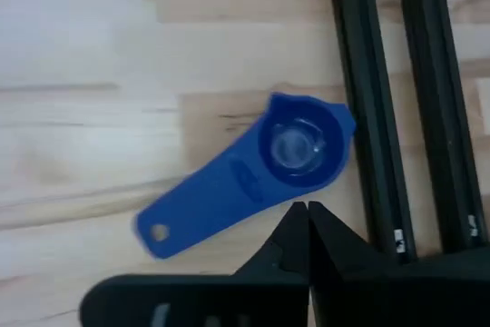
Prompt: Report the distance the black frame rail near column 426, row 13 lies ahead of the fingertips along the gripper's heading. Measure in cm. Just the number.
Response: 12.0

Prompt: In gripper terms, how much left/right and up/down until the tool tip points at the black frame rail near column 426, row 13? Measure in cm. Just the number. Use signs: + is right and down.
Response: [+8.9, -8.1]

